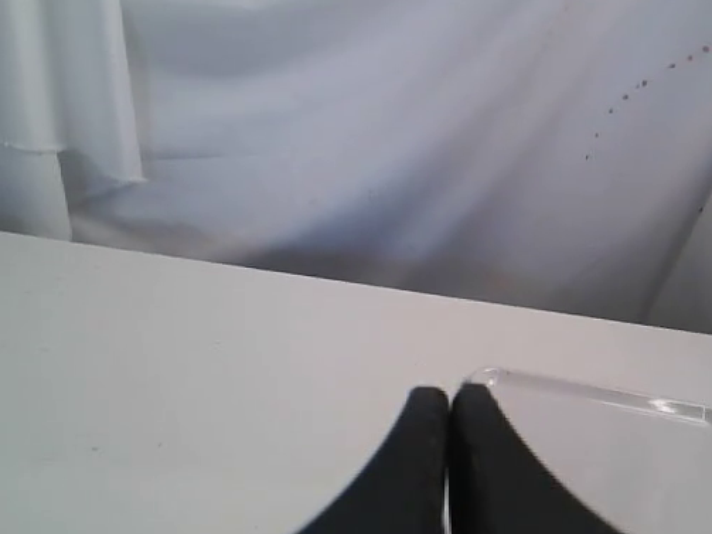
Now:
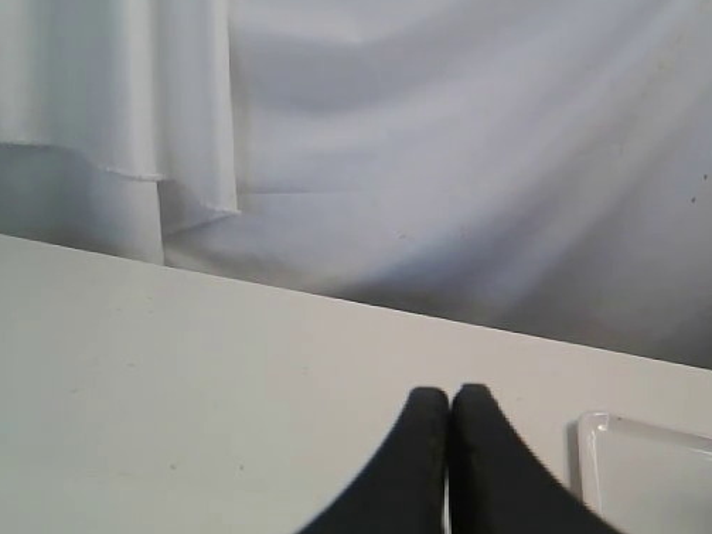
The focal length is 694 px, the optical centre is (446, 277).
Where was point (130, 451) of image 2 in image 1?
[49, 435]
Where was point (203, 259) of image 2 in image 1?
[111, 227]
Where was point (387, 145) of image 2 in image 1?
[290, 110]
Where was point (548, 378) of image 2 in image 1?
[448, 337]
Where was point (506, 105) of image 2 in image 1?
[406, 70]
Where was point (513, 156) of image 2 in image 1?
[415, 120]
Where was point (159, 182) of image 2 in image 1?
[59, 153]
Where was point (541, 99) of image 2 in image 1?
[439, 65]
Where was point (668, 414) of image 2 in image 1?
[554, 364]
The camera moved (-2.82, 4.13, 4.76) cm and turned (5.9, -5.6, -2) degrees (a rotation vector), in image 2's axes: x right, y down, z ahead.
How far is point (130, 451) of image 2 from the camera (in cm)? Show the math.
In image 1: (49, 435)
Lens distortion: small
With the camera's turn undone = (49, 435) rotated by (-5.9, 5.6, 2) degrees = (119, 490)
Parallax in y = 490 - 451 = 39 px
Pixels from centre = 490 - 277 = 213 px
Depth = (focal length * move down - pixels from centre * move ahead) / parallax = (694 * 4.13 - 213 * 4.76) / 39 = (2866.22 - 1013.88) / 39 = 1852.34 / 39 = 47.5 cm
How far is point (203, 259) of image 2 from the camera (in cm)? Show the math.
In image 1: (111, 227)
Lens distortion: small
With the camera's turn undone = (111, 227) rotated by (-5.9, 5.6, 2) degrees = (193, 289)
Parallax in y = 289 - 259 = 30 px
Pixels from centre = 289 - 277 = 12 px
Depth = (focal length * move down - pixels from centre * move ahead) / parallax = (694 * 4.13 - 12 * 4.76) / 30 = (2866.22 - 57.12) / 30 = 2809.1 / 30 = 93.6 cm
